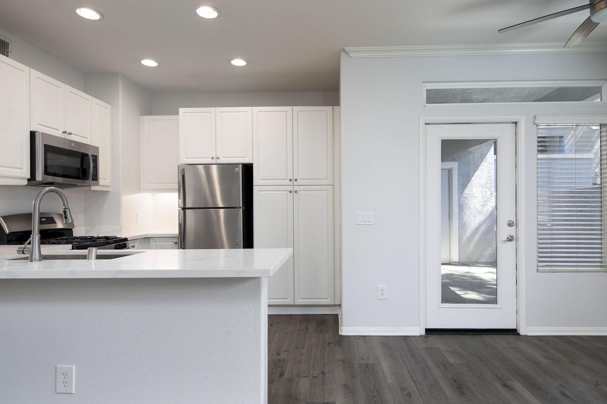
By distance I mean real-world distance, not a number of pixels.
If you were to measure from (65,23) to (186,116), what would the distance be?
1.34 metres

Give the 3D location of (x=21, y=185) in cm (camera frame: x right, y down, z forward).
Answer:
(-226, -13, 303)

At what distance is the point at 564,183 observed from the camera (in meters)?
3.16

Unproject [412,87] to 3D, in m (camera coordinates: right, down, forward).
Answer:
(1.00, -1.04, 3.27)

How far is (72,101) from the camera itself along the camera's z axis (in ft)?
11.0

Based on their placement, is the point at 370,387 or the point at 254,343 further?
the point at 370,387

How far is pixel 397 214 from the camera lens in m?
3.25

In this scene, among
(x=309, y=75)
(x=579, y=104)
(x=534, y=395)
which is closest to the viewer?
(x=534, y=395)

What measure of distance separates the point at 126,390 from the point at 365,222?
2.22 meters

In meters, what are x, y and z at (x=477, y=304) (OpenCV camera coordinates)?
(1.61, 0.95, 3.23)

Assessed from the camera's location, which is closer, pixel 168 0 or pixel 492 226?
pixel 168 0

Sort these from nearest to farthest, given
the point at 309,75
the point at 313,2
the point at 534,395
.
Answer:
the point at 534,395 → the point at 313,2 → the point at 309,75

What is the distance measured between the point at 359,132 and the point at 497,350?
85.2 inches

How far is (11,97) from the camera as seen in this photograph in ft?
8.90

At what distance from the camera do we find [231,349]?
1626 millimetres

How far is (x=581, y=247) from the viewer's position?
312cm

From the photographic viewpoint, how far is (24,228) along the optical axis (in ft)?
10.3

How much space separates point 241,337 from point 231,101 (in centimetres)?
359

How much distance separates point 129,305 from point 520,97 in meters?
3.49

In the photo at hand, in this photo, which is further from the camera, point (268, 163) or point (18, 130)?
point (268, 163)

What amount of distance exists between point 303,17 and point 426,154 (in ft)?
5.16

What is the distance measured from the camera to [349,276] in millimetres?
3280

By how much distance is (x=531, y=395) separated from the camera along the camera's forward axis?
2.08 meters
